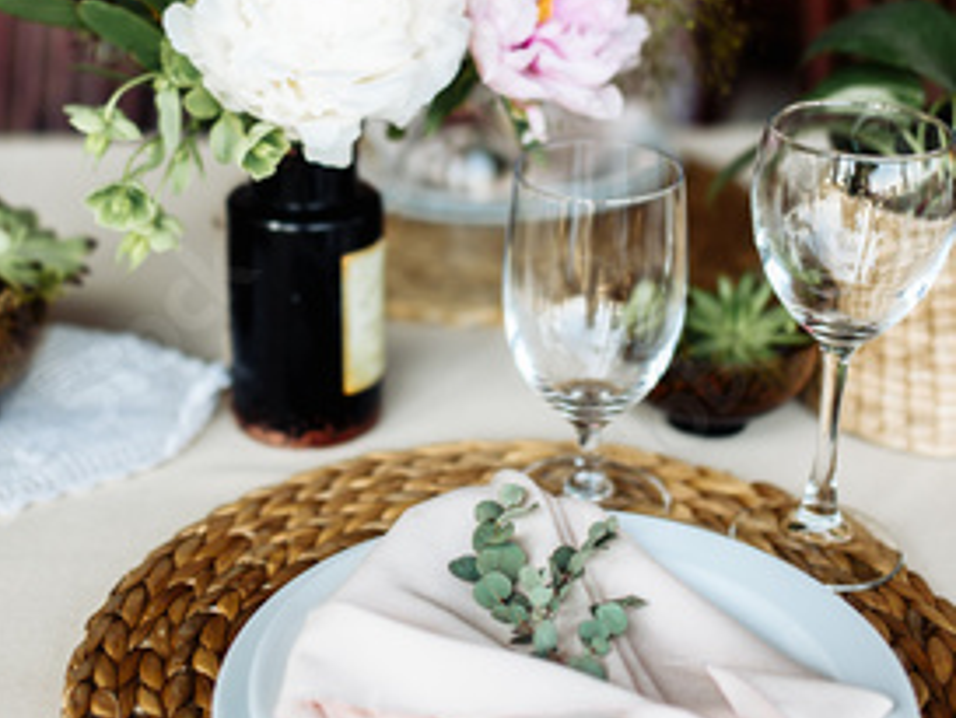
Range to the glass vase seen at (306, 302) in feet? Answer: I'd estimate 4.1 feet.
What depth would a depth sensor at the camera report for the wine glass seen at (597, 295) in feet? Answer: The wine glass seen at (597, 295) sits about 3.8 feet away.
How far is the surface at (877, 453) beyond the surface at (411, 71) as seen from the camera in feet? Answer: That's about 0.6 feet.
